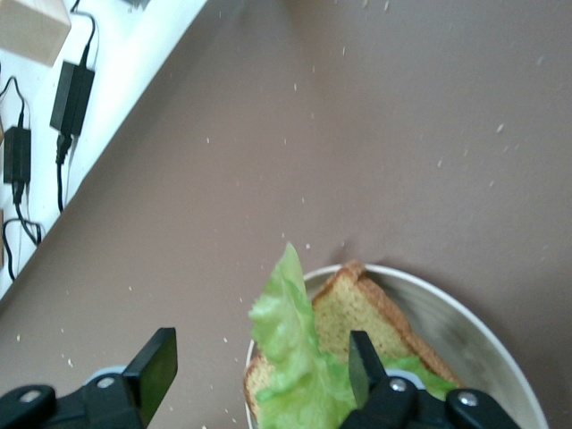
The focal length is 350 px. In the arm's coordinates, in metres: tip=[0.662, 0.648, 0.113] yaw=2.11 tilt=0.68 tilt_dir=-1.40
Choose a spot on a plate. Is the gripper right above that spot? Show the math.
Plate: at (440, 319)
Spot straight below the gripper: (291, 333)
Offset right in the picture ≈ 0.055 m
Offset up in the picture ≈ 0.001 m
Picture right, in the arm's axes = (cos(yaw), sin(yaw)) = (cos(2.11), sin(2.11)) = (-0.513, 0.858)
Picture up, in the arm's axes = (-sin(yaw), cos(yaw)) = (-0.858, -0.513)
Move = offset right × picture right + offset up × picture up = 0.055 × (-0.513, 0.858) + 0.001 × (-0.858, -0.513) = (-0.029, 0.047) m
Goal = tip + move = (0.662, 0.648) + (-0.029, 0.047) = (0.633, 0.695) m
Length of the move = √((-0.029)² + 0.047²) = 0.055 m
Lined up (within 0.02 m)? 0.055 ≥ 0.02, so no
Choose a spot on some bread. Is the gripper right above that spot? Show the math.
Bread: at (350, 303)
Spot straight below the gripper: (291, 333)
Offset right in the picture ≈ 0.010 m
Offset up in the picture ≈ 0.011 m
Picture right, in the arm's axes = (cos(yaw), sin(yaw)) = (cos(2.11), sin(2.11)) = (-0.513, 0.858)
Picture up, in the arm's axes = (-sin(yaw), cos(yaw)) = (-0.858, -0.513)
Move = offset right × picture right + offset up × picture up = 0.010 × (-0.513, 0.858) + 0.011 × (-0.858, -0.513) = (-0.015, 0.003) m
Goal = tip + move = (0.662, 0.648) + (-0.015, 0.003) = (0.647, 0.651) m
Length of the move = √((-0.015)² + 0.003²) = 0.015 m
Lined up (within 0.02 m)? 0.015 < 0.02, so yes
